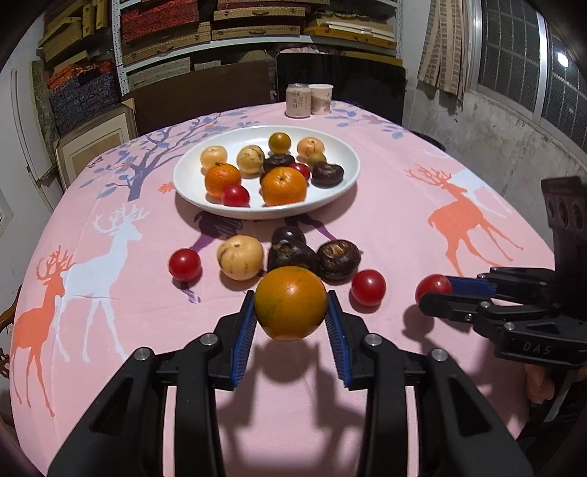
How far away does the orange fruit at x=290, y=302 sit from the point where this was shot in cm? Approx. 9.9 centimetres.
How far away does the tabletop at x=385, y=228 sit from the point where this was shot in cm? Approx. 24.4 centimetres.
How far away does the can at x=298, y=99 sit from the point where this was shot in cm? Approx. 49.1 centimetres.
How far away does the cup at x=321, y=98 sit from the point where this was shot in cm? Approx. 51.3 centimetres.
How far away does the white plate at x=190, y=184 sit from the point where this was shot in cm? Approx. 27.9 centimetres.
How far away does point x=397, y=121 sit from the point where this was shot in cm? Approx. 146.4 centimetres.
